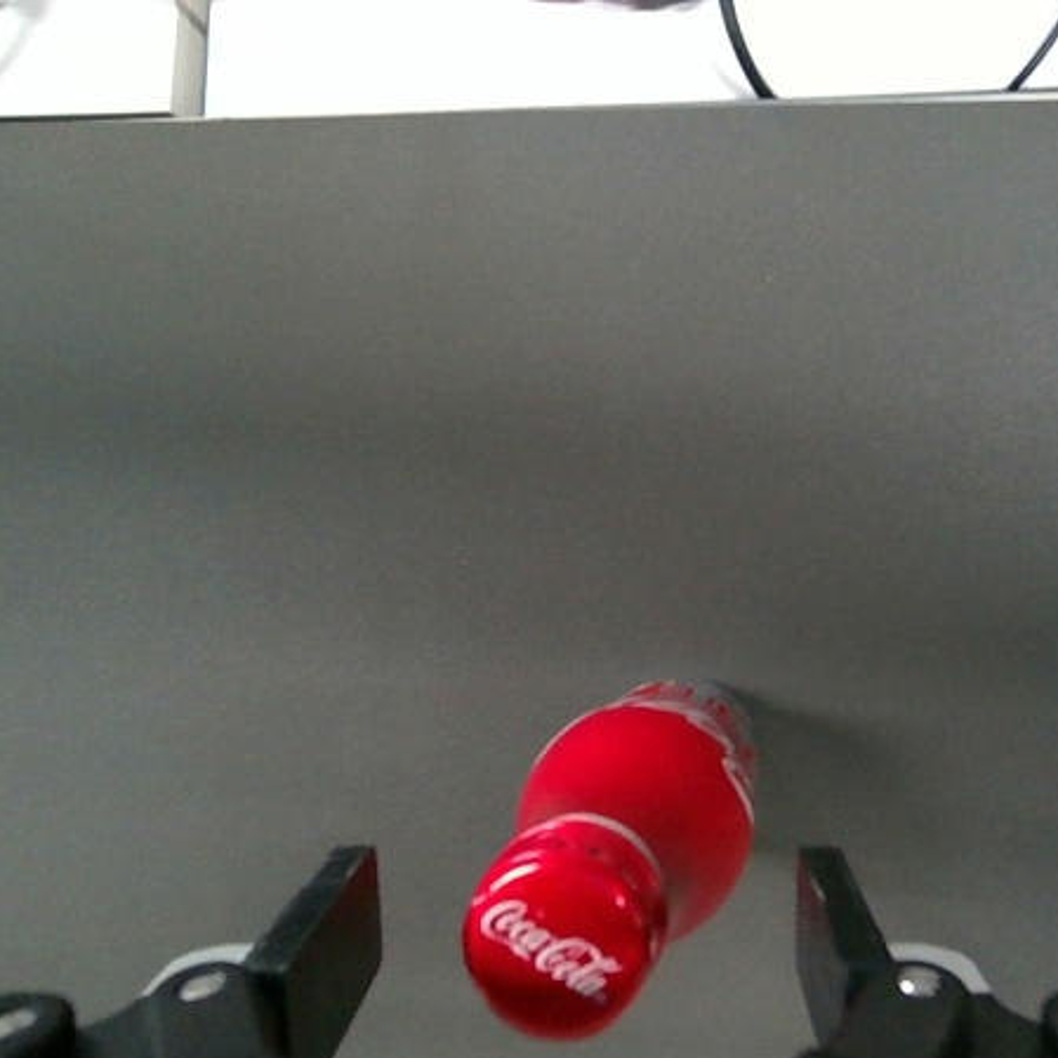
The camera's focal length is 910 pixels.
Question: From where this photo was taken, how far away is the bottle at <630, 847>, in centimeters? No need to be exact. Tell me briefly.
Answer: Relative to the camera, the bottle at <630, 847> sits at a depth of 12 cm.

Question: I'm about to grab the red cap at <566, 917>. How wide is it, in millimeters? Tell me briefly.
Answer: The real width of the red cap at <566, 917> is roughly 24 mm.

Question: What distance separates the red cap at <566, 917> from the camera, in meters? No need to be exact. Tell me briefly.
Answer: From the lens, the red cap at <566, 917> is about 0.11 m away.

